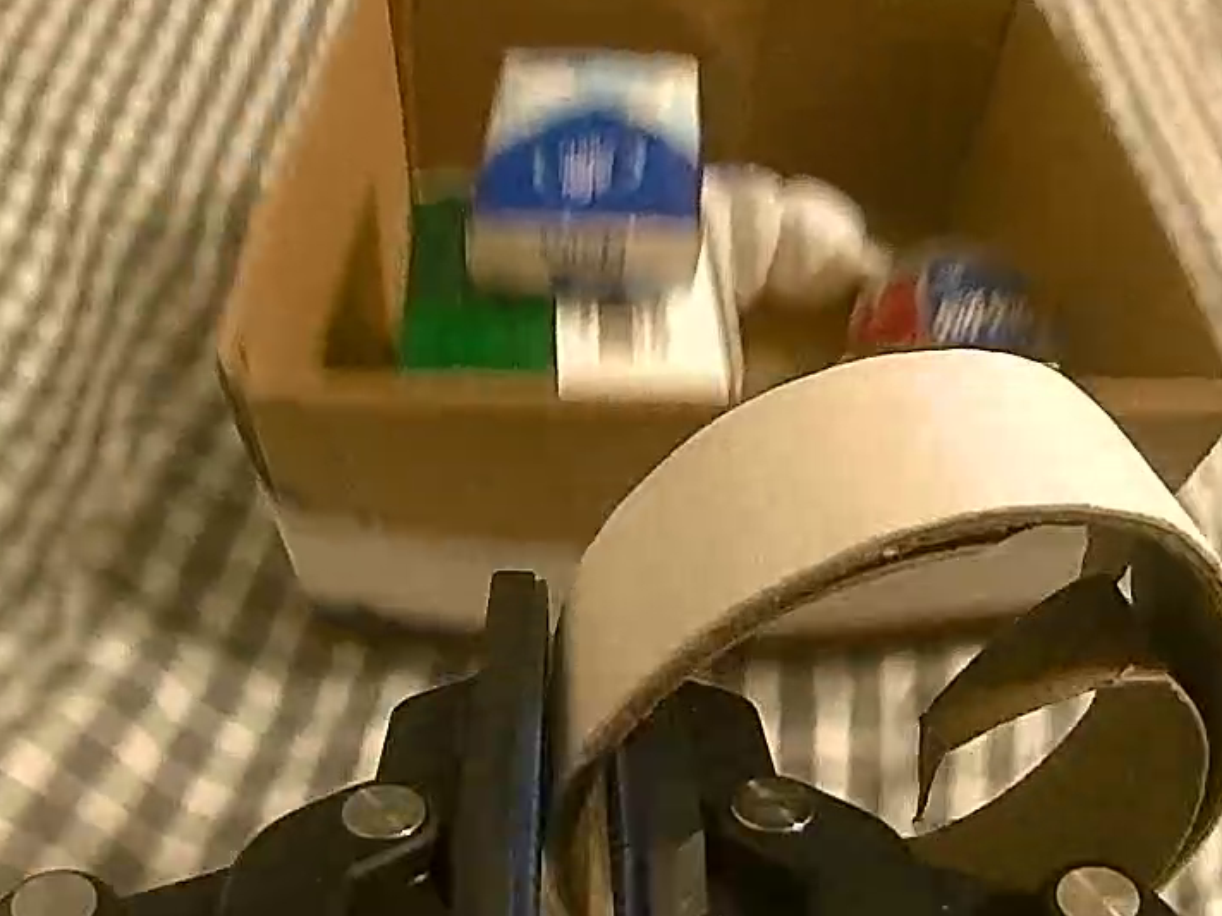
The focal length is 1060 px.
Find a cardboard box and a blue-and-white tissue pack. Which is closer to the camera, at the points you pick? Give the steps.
Cardboard box: pixel (911, 86), depth ≈ 33.2 cm
Blue-and-white tissue pack: pixel (586, 172), depth ≈ 23.3 cm
Comparison: 23.3 < 33.2
Answer: blue-and-white tissue pack
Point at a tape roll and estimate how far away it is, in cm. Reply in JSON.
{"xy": [844, 475], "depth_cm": 9.0}
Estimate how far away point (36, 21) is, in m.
0.411
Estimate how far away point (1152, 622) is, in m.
0.112
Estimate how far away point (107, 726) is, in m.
0.203
